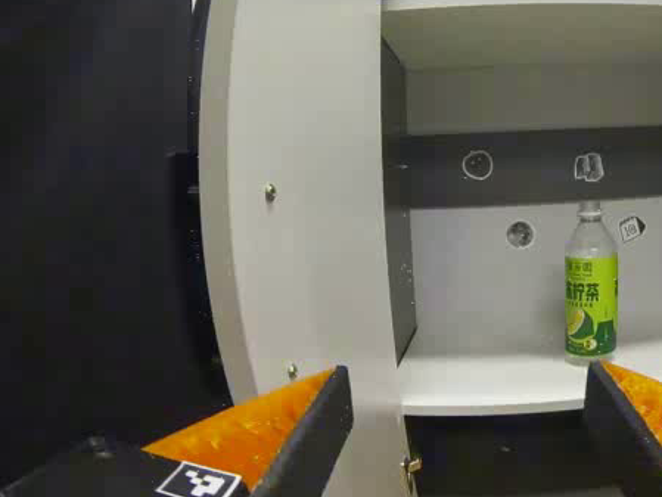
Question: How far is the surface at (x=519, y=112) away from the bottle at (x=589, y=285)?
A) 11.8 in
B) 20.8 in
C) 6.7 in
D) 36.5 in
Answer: A) 11.8 in

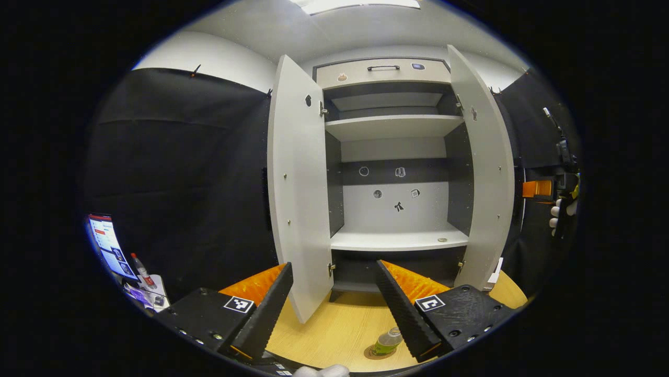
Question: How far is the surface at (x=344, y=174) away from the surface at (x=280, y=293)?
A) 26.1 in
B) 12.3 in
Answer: A) 26.1 in

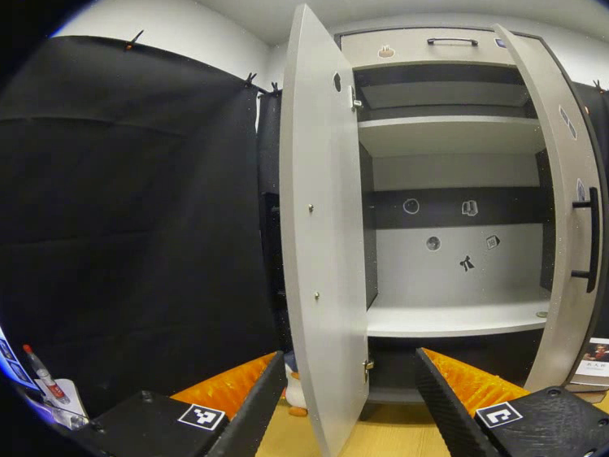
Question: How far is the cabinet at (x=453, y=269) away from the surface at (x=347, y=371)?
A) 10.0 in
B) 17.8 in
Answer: B) 17.8 in

